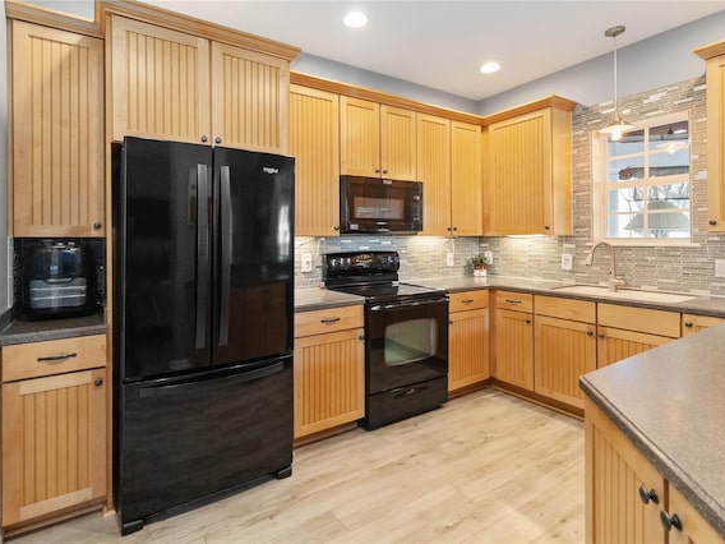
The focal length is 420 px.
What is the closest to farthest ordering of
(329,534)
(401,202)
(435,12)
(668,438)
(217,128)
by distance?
(668,438)
(329,534)
(217,128)
(435,12)
(401,202)

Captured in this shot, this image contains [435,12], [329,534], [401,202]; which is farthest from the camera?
[401,202]

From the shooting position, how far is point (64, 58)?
2.14 metres

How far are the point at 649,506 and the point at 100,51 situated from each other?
292 cm

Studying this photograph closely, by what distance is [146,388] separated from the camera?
1921 mm

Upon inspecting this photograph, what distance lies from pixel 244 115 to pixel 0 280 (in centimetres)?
147

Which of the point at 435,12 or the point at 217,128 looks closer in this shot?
the point at 217,128

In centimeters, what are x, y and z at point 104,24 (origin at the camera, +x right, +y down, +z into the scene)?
(-129, -123, 207)

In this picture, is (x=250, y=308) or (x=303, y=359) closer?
(x=250, y=308)

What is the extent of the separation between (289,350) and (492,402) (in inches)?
76.3

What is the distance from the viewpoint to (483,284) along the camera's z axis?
12.1 ft

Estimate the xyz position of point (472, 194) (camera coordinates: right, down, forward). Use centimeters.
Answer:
(104, -73, 402)

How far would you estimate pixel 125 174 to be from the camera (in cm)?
185

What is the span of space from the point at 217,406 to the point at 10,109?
1.78 meters

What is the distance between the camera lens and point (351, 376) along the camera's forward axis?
2831mm

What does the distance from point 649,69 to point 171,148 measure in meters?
3.34

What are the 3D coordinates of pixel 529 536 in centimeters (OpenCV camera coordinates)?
(74, 117, 190)

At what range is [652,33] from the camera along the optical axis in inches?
120

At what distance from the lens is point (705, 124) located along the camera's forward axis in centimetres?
290

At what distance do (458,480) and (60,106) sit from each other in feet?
9.48

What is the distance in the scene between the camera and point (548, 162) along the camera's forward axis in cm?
353

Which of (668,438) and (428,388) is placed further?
(428,388)

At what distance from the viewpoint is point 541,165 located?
3573 millimetres
